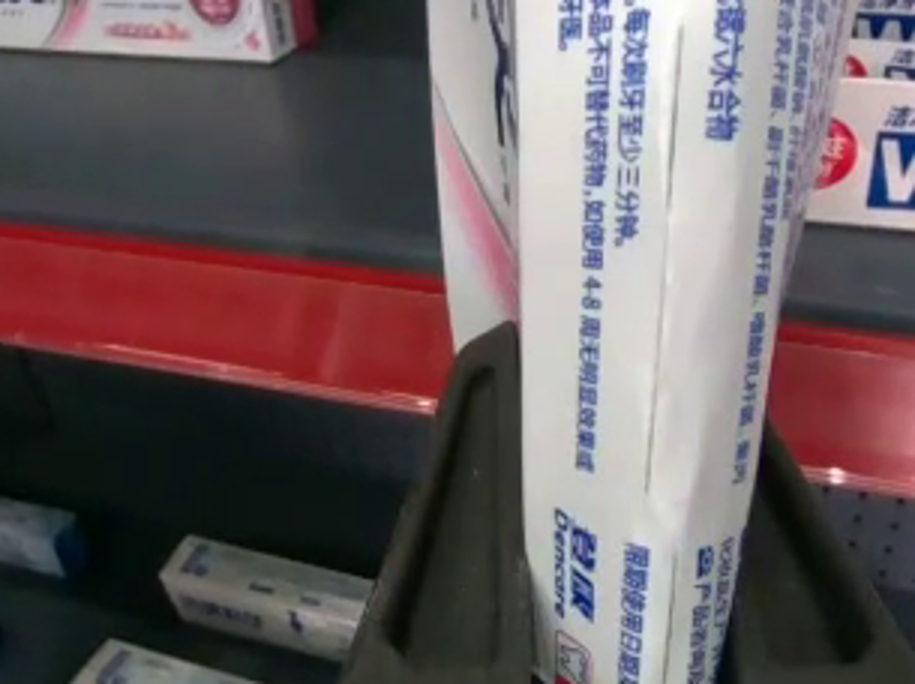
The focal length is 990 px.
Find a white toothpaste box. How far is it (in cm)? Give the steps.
Location: (286, 604)
Edges: (251, 638), (271, 557)
Apparent size = sqrt((271 - 251)^2 + (638 - 557)^2) = 83 px
Real size ≈ 6.2 cm
Distance from the camera = focal length * real size / apparent size = 990 * 6.2 / 83 = 74.0 cm
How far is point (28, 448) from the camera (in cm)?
91.7
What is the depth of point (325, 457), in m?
0.86
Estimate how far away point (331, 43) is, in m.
0.46
